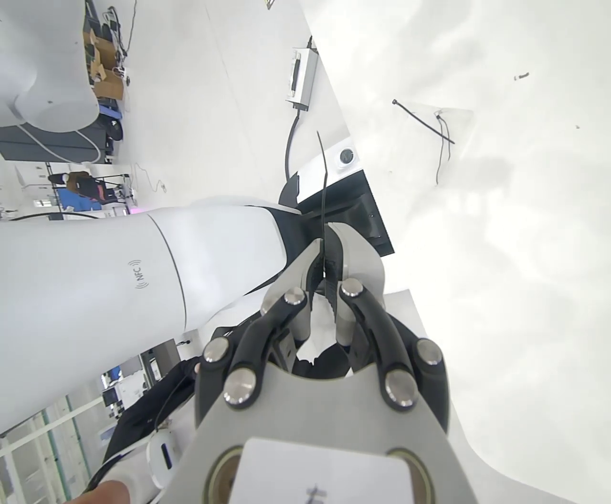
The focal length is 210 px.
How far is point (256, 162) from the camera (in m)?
1.65
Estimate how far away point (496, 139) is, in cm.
25.3
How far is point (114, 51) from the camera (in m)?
2.89
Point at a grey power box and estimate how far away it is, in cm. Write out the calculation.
Location: (304, 58)
Edges: (290, 77), (313, 80)
Size in pixels = sqrt((313 - 290)^2 + (80 - 77)^2) = 23 px
Real size: about 12.8 cm
Distance from the camera = focal length * real size / size in pixels = 210 * 12.8 / 23 = 116.9 cm
